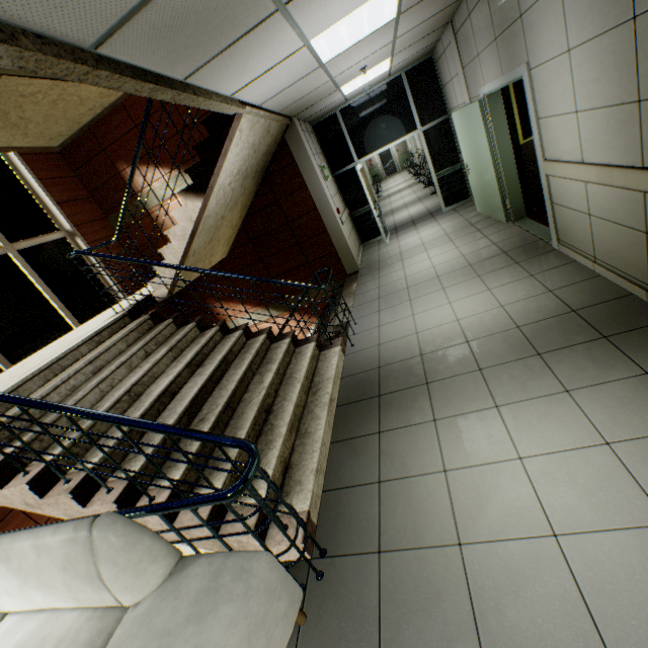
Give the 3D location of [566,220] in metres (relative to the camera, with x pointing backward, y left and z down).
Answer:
(-3.81, -2.85, -1.22)

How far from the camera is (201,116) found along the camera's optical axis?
21.1ft

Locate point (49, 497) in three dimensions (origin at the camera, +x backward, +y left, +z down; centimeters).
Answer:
(-238, 202, 128)

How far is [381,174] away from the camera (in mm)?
22625

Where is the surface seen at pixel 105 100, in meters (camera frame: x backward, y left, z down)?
(-6.14, 4.14, -4.23)

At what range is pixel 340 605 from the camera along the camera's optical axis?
192 centimetres

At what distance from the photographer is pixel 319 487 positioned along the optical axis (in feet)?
8.71

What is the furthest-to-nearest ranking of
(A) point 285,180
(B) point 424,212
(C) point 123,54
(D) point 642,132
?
1. (B) point 424,212
2. (A) point 285,180
3. (D) point 642,132
4. (C) point 123,54

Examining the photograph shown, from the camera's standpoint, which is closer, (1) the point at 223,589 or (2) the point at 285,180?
(1) the point at 223,589

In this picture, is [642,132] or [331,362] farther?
[331,362]

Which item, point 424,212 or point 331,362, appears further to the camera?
point 424,212

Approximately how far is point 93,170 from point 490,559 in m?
9.43

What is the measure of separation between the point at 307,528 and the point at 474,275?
3984mm

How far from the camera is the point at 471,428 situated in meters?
2.54

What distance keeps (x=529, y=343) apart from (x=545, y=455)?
48.9 inches

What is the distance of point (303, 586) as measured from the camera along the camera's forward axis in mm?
2088

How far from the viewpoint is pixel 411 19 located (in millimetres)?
4180

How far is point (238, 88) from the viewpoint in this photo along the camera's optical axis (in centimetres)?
349

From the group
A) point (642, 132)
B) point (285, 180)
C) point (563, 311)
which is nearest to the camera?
point (642, 132)

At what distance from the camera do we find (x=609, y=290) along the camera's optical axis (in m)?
3.19

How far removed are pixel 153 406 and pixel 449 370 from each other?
2937 mm

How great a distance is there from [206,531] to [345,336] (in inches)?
122

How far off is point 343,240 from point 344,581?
618 centimetres
